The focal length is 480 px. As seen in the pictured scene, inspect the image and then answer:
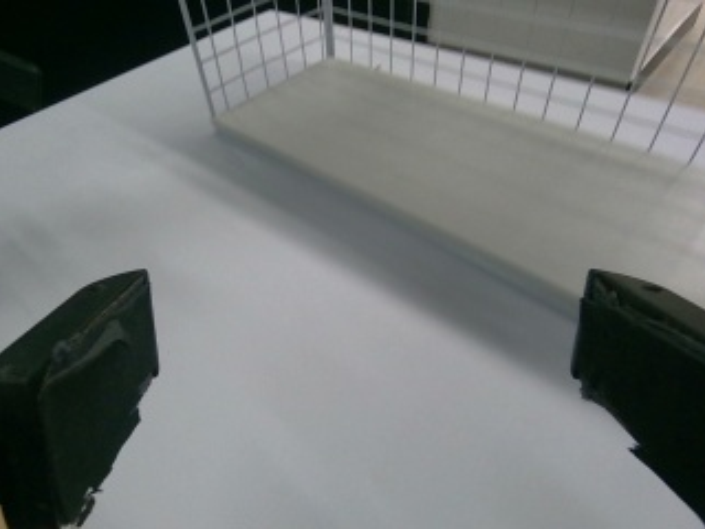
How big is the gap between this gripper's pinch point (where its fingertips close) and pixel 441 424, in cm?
14.3

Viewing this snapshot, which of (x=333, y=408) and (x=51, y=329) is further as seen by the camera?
(x=333, y=408)

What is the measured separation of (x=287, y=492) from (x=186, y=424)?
64 millimetres

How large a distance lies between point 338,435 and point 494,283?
12.8cm

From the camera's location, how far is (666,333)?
0.244 feet

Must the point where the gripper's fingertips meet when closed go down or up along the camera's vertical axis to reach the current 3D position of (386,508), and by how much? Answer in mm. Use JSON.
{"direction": "down", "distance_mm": 98}

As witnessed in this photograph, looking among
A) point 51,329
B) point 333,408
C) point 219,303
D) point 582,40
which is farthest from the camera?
point 582,40

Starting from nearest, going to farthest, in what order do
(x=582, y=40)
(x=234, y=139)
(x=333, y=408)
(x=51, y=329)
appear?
(x=51, y=329), (x=333, y=408), (x=234, y=139), (x=582, y=40)

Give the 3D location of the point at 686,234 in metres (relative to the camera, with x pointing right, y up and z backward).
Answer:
(0.191, 0.017, -0.286)

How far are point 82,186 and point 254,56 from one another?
0.825ft

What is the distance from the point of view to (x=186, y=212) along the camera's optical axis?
0.35 m

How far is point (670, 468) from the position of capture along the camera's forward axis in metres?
0.07

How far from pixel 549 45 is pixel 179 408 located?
1810 millimetres

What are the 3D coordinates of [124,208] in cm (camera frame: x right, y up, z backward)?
(-17.6, 4.3, -35.9)

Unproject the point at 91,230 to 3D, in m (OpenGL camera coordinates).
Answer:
(-0.194, 0.025, -0.343)

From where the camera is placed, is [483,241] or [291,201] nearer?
[483,241]

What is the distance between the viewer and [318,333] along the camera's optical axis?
0.886 feet

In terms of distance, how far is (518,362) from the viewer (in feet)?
0.82

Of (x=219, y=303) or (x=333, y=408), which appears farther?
(x=219, y=303)

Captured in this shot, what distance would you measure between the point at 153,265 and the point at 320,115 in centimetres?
19.0

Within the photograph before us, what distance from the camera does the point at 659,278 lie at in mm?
264

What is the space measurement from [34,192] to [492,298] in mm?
367

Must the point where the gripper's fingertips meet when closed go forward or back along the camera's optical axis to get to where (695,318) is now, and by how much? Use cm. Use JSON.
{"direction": "back", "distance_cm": 3.7}

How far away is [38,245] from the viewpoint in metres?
0.33

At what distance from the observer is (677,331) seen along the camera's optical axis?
7.4cm

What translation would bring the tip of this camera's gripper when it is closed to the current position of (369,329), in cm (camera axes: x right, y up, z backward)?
(0.7, -3.0, -15.7)

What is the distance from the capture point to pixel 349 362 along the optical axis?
0.26 meters
